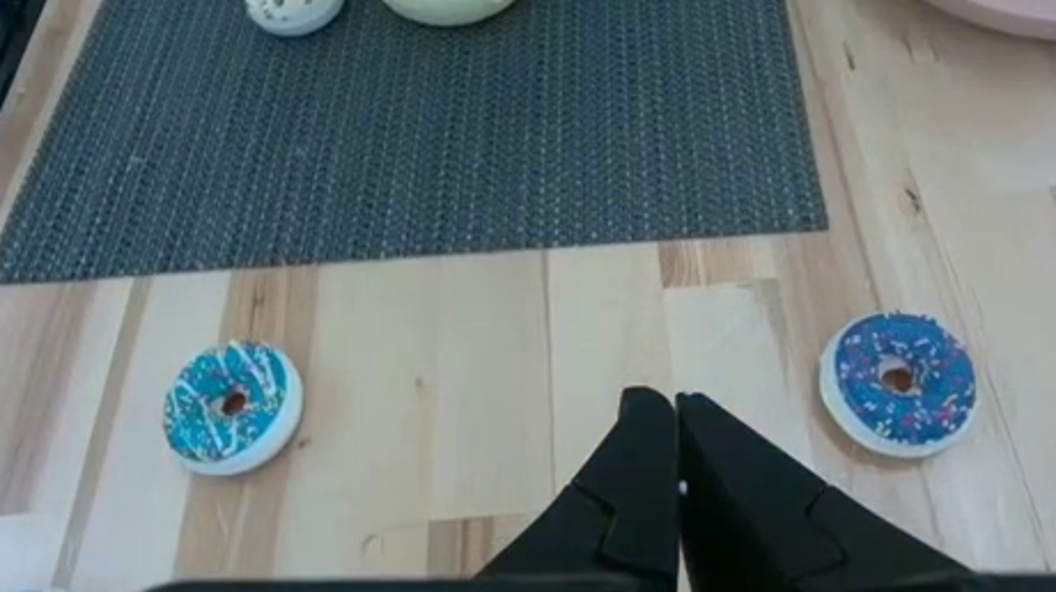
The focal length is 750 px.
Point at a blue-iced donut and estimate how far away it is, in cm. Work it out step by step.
Pixel: (898, 377)
Opposite edges: (820, 384), (974, 384)
Span in pixels = 974 − 820 = 154 px
Actual span ≈ 4.8 cm
Depth = focal length × actual span ÷ span in pixels = 750 × 4.8 ÷ 154 = 23.4 cm
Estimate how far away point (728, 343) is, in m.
0.271
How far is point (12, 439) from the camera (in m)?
0.282
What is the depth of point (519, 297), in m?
0.289
